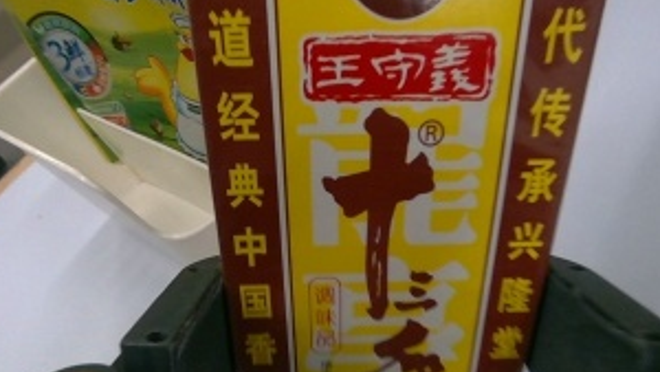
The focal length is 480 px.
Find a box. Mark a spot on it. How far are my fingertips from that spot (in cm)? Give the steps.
Where the fingertips would meet: at (374, 287), depth ≈ 11.2 cm
Box: at (392, 104), depth ≈ 6.7 cm
Forward = object depth - fingertip depth = 6.7 - 11.2 = -4.5 cm
Right of the fingertips ≈ -0.2 cm
Down from the fingertips ≈ -2.8 cm
Total distance = √(forward² + right² + down²) = √((-4.5)² + (-0.2)² + (-2.8)²) = 5.3 cm
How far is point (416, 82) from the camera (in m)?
0.066
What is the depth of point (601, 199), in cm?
20.6
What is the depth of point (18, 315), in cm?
28.4
